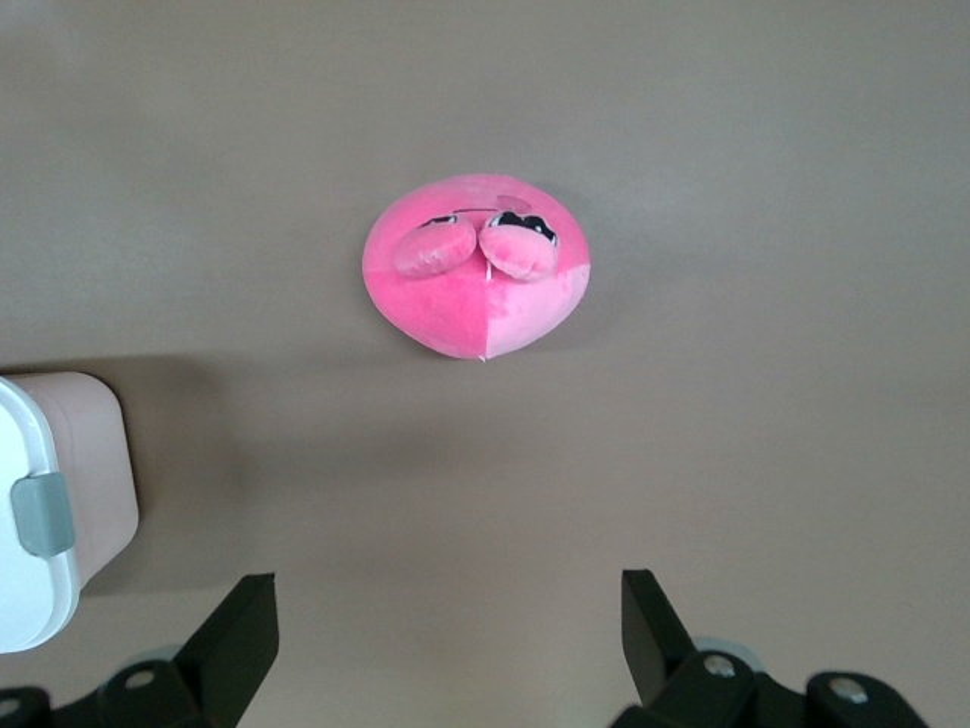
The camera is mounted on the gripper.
the toy lateral offset from jaws (centimeters): right: 0.4
vertical aim offset for the toy, gripper frame (centimeters): up: 8.8
fingertip plane to the toy (centimeters): 27.7
